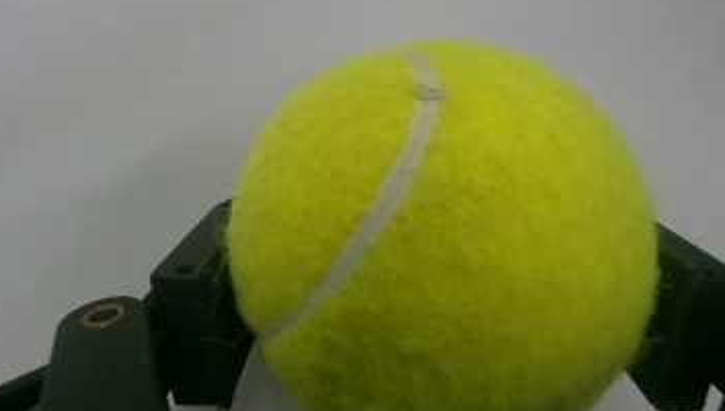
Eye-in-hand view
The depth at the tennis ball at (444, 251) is 1.6 inches.
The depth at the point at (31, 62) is 5.0 inches.
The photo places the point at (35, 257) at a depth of 4.3 inches.
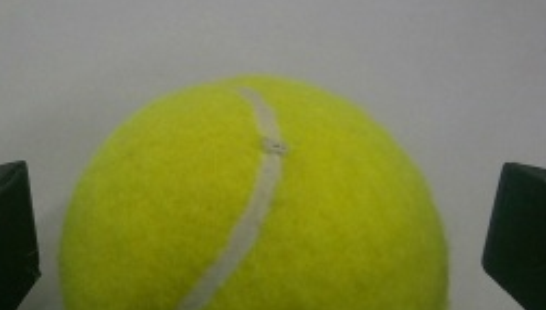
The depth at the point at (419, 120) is 6.4 inches.
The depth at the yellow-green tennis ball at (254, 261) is 2.2 inches.
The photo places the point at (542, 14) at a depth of 8.1 inches.
